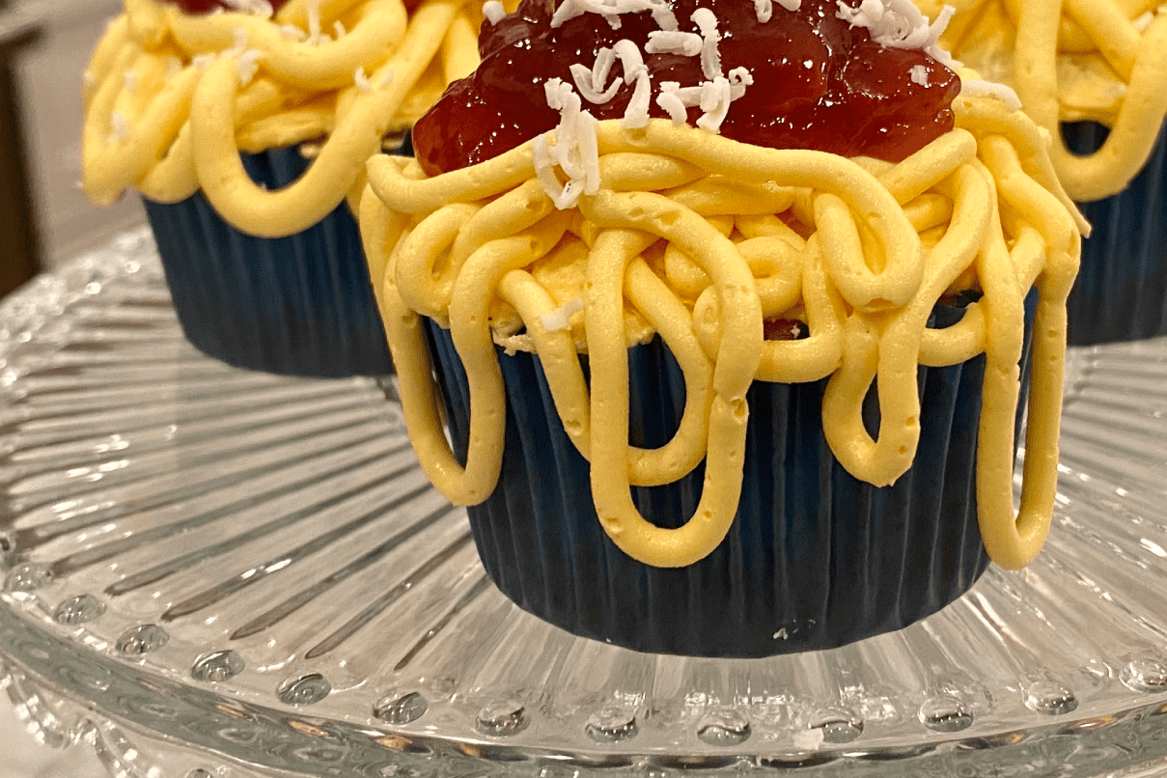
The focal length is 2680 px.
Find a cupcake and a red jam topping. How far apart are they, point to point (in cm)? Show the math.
Cupcake: pixel (720, 264), depth ≈ 26.8 cm
Red jam topping: pixel (700, 4), depth ≈ 28.0 cm
Gap in the image plane ≈ 2.8 cm
Depth gap = 28.0 − 26.8 = 1.2 cm
Distance = √(gap in the image plane² + depth gap²) = √(2.8² + 1.2²) = 3.0 cm
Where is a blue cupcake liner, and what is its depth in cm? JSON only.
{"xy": [775, 537], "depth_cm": 28.7}
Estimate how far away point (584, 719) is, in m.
0.262
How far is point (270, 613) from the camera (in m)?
0.282
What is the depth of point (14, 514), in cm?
30.0
